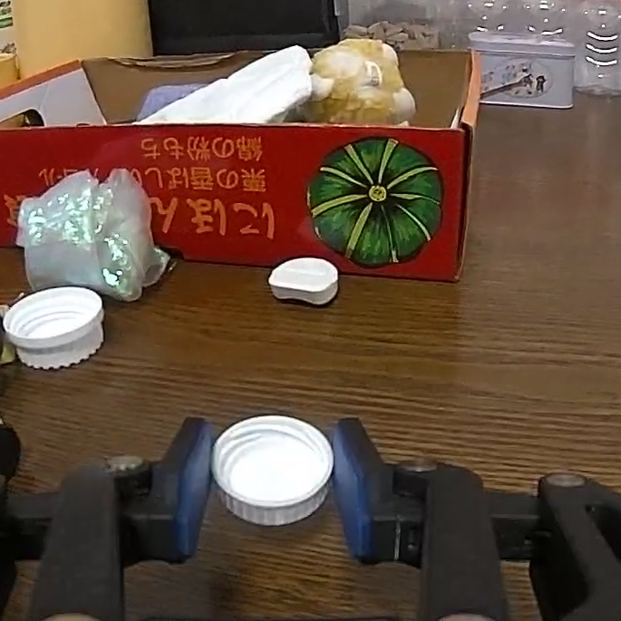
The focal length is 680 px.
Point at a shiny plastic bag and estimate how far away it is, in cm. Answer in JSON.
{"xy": [86, 232], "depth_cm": 27.3}
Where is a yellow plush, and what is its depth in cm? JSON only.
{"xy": [358, 85], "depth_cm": 32.6}
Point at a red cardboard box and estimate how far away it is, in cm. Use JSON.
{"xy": [358, 196], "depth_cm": 28.5}
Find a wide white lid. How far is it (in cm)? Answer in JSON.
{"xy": [272, 461], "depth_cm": 13.4}
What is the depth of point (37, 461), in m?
0.205
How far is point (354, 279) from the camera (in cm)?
30.1
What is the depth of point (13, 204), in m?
0.344
